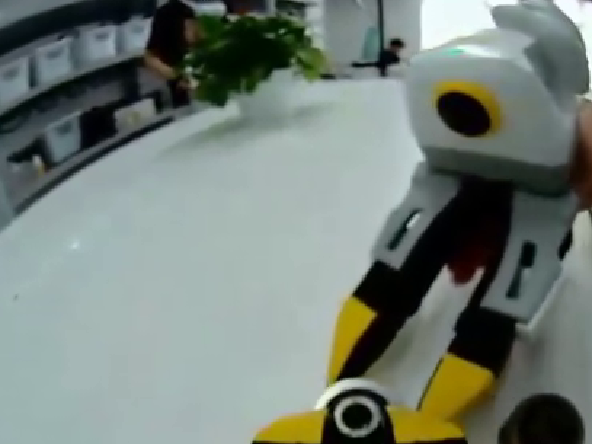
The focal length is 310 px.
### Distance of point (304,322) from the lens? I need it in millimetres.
186 mm

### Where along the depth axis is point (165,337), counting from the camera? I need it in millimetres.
193 mm

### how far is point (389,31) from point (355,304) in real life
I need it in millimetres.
5150 mm

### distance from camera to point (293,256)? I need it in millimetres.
247 mm

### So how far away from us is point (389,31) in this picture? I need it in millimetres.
4059 mm

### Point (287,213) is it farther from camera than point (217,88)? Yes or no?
no

